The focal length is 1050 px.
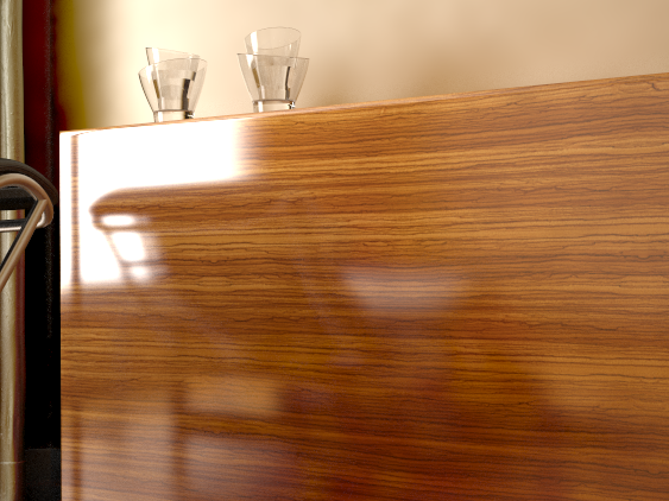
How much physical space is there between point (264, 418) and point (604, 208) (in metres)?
0.76

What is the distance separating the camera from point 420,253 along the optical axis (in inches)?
73.7

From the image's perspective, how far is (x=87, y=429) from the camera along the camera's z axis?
2.26m

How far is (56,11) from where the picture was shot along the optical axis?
288 centimetres

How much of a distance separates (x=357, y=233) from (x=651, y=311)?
1.76 feet

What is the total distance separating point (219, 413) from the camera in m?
2.09

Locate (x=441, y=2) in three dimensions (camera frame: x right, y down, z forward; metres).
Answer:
(0.24, -0.55, 2.31)

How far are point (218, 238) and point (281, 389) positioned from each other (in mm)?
322

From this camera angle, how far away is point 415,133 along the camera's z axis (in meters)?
1.87

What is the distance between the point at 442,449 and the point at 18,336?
4.09 feet

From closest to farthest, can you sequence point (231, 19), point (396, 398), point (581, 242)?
point (581, 242) < point (396, 398) < point (231, 19)

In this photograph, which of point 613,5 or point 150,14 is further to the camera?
point 150,14

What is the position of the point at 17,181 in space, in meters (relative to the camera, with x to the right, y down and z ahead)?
(-0.53, -0.12, 1.73)

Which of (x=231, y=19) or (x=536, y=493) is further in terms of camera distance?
(x=231, y=19)

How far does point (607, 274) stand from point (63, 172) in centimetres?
120

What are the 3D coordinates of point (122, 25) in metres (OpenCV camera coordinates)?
(-0.57, -0.60, 2.76)

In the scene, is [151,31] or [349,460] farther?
[151,31]

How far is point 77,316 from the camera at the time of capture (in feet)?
7.44

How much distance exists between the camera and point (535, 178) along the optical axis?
5.79 ft

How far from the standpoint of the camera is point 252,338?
2048 millimetres

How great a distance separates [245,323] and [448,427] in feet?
1.48

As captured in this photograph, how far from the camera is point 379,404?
1.92 m

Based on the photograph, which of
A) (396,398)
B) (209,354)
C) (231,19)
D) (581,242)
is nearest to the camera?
(581,242)
